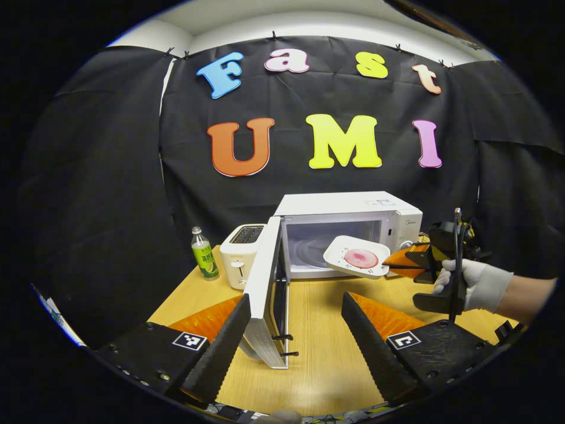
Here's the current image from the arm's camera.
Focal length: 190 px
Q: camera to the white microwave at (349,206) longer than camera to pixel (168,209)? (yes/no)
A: No.
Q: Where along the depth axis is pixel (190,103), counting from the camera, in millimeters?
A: 696 mm.
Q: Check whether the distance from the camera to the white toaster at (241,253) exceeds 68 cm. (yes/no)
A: No.
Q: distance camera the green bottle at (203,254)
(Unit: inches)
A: The depth is 20.7 in.
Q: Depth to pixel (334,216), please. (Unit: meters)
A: 0.452 m or so.
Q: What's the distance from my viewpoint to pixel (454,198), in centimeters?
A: 71.4 cm.
